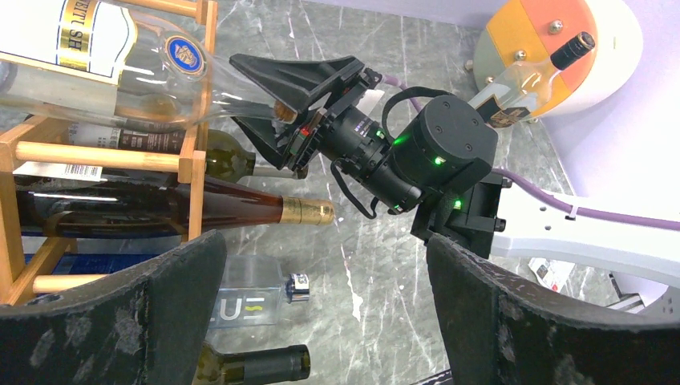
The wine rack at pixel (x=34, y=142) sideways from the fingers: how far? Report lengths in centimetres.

left by 20.6

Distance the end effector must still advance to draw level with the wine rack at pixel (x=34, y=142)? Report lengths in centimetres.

9.5

